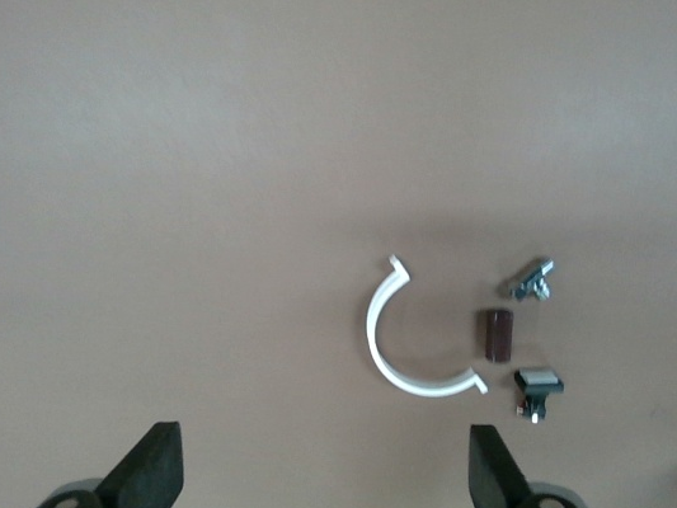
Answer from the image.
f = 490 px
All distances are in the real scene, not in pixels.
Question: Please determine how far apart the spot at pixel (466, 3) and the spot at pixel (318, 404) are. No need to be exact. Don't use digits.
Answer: forty-nine centimetres

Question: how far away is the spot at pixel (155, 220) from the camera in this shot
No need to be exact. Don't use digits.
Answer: fifty-six centimetres

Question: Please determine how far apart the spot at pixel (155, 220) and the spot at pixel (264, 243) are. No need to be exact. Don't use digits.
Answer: twelve centimetres

